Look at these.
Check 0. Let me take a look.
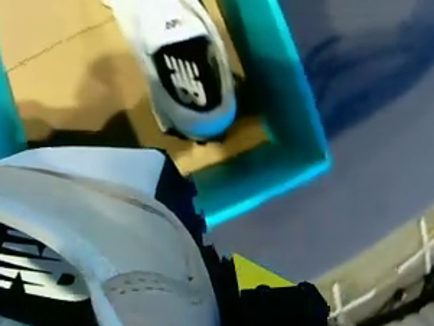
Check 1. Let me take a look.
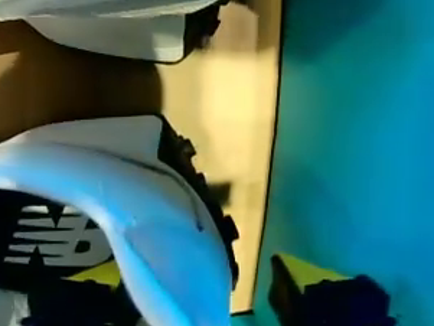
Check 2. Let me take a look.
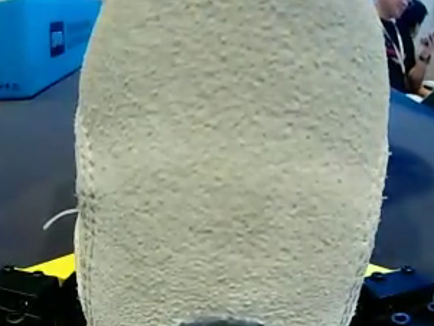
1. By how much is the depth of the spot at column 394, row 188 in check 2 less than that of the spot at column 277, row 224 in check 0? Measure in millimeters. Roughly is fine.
196 millimeters.
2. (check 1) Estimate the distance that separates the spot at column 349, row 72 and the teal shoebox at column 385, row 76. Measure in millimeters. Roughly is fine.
~22 millimeters.
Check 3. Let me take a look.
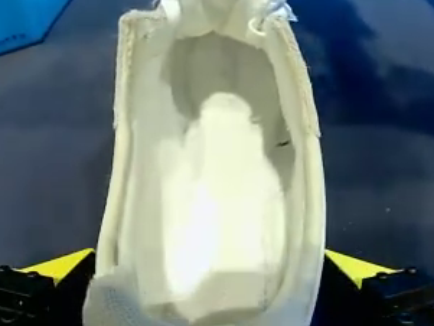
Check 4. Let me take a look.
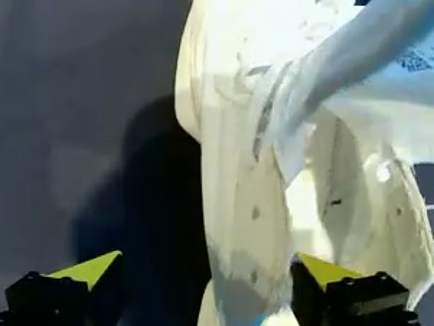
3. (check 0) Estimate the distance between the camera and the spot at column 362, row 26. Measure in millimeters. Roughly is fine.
~367 millimeters.
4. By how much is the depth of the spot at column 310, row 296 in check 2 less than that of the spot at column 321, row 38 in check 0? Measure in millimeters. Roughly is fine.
302 millimeters.
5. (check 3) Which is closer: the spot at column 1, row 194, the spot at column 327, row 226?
The spot at column 327, row 226.
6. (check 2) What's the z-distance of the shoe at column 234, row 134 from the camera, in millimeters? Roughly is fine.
~53 millimeters.
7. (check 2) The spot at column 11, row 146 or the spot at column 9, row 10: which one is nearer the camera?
The spot at column 11, row 146.
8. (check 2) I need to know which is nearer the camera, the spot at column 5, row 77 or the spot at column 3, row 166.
The spot at column 3, row 166.
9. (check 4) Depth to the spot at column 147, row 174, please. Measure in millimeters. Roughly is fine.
~181 millimeters.
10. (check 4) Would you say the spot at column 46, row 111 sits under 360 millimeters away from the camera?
Yes.
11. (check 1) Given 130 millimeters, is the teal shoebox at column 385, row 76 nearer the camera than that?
Yes.
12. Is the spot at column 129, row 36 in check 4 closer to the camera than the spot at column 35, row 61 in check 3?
Yes.
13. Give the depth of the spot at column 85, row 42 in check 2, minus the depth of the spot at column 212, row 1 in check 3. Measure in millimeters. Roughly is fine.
408 millimeters.
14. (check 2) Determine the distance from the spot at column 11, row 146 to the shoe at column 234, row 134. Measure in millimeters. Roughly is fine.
~261 millimeters.
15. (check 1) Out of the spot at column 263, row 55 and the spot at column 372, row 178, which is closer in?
The spot at column 372, row 178.
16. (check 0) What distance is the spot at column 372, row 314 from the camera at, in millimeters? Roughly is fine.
~1529 millimeters.
